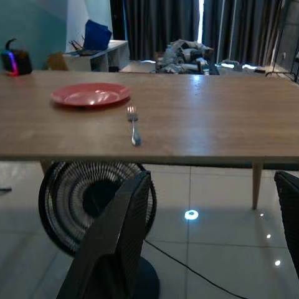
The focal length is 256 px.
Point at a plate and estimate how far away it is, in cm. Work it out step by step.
Location: (90, 94)
Endpoints: (50, 97), (130, 94)
Apparent size = sqrt((130 - 50)^2 + (97 - 94)^2) = 80 px
True size ≈ 22.5 cm
Depth = focal length * true size / apparent size = 256 * 22.5 / 80 = 72.0 cm
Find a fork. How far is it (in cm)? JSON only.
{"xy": [132, 120], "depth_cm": 62.4}
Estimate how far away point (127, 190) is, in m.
0.090
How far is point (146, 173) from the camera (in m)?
0.120
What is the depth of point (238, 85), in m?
0.988
